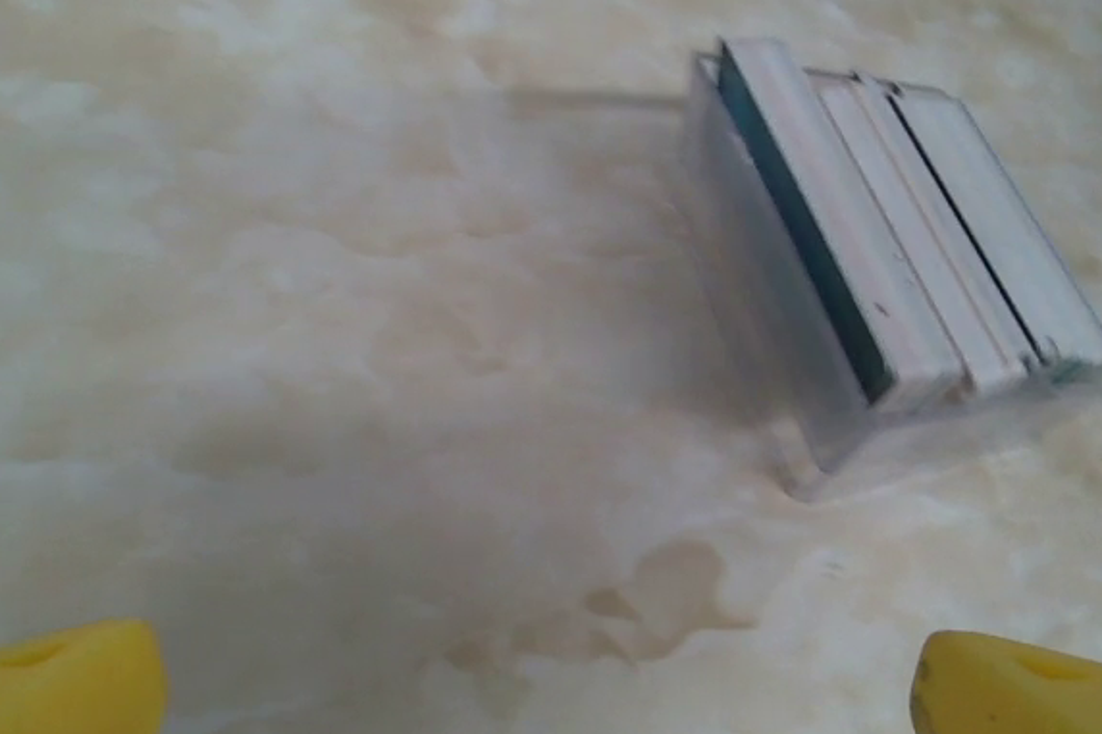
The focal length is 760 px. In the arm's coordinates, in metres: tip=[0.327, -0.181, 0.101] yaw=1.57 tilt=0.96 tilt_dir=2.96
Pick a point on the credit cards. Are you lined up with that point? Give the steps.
Credit cards: pixel (892, 247)
Going straight down, the gripper lands at: (440, 715)
Error right in the picture ~ 0.073 m
Error up in the picture ~ 0.081 m
Picture right, in the arm's axes = (cos(yaw), sin(yaw)) = (cos(1.57), sin(1.57)) = (0.001, 1.000)
Picture up, in the arm's axes = (-sin(yaw), cos(yaw)) = (-1.000, 0.001)
Move = error right * picture right + error up * picture up = 0.073 * (0.001, 1.000) + 0.081 * (-1.000, 0.001) = (-0.081, 0.073) m
New position = tip + move = (0.327, -0.181) + (-0.081, 0.073) = (0.246, -0.108) m
Length of the move = sqrt((-0.081)**2 + 0.073**2) = 0.109 m
Lined up (within 0.02 m)? 0.109 >= 0.02, so no
